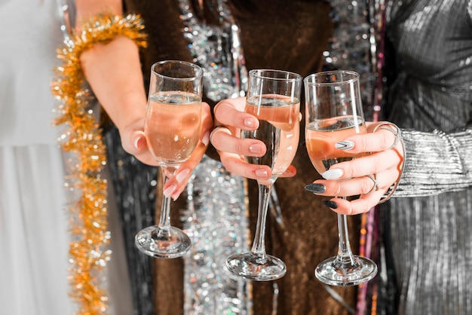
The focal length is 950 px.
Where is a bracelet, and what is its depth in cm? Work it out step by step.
Position in the image: (397, 140)
Edge pixels: (389, 199), (393, 123)
Size in pixels = √((393 - 389)² + (199 - 123)²) = 76 px
Physical size ≈ 7.1 cm
Depth = focal length × physical size / size in pixels = 950 × 7.1 / 76 = 88.8 cm
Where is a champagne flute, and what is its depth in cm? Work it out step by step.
Position in the image: (322, 153)
Edge pixels: (329, 71), (346, 284)
Size in pixels = √((346 - 329)² + (284 - 71)²) = 214 px
Physical size ≈ 19.7 cm
Depth = focal length × physical size / size in pixels = 950 × 19.7 / 214 = 87.5 cm
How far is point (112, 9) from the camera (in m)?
1.158
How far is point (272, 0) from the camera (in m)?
1.159
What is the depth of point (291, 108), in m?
0.889
